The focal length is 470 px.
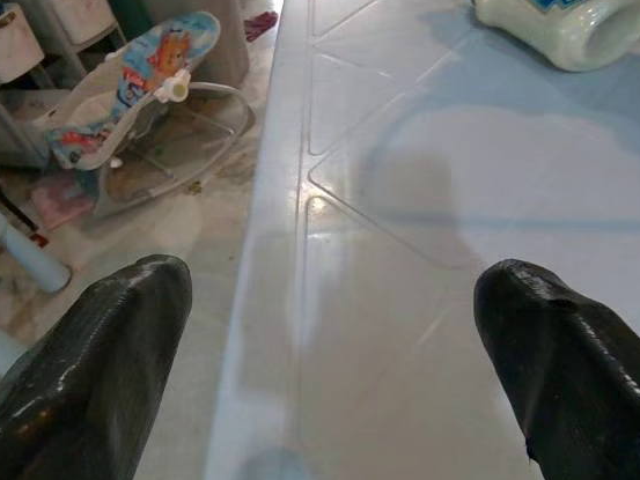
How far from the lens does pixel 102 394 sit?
6.3 centimetres

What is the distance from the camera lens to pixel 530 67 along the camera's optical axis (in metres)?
0.314

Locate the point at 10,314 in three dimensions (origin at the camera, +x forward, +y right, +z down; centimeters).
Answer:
(114.1, -77.3, 18.5)

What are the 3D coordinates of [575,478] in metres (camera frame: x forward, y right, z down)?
(0.071, 0.039, 0.036)

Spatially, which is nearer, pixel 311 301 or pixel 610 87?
pixel 311 301

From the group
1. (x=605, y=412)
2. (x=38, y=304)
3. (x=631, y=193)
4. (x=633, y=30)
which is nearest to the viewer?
(x=605, y=412)

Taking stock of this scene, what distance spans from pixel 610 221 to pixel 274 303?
15.6cm

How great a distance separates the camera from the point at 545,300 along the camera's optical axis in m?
0.080

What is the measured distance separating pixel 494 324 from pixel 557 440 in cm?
2.6

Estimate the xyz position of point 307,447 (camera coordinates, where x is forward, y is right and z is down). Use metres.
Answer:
(0.164, -0.005, 0.074)

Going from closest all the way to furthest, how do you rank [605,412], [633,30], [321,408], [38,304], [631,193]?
1. [605,412]
2. [321,408]
3. [631,193]
4. [633,30]
5. [38,304]

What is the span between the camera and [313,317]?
0.201 m

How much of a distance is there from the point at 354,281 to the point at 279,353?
0.047 metres

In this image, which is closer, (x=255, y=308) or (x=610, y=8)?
(x=255, y=308)

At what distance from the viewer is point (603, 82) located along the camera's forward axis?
29.1cm

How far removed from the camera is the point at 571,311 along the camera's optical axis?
7.4 cm

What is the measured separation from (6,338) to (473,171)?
42.93 inches

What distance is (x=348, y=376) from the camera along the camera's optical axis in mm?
180

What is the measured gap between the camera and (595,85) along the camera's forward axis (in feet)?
0.953

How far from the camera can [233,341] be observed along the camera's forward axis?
0.655 feet

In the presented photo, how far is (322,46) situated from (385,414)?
310 millimetres

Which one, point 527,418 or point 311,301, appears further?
point 311,301
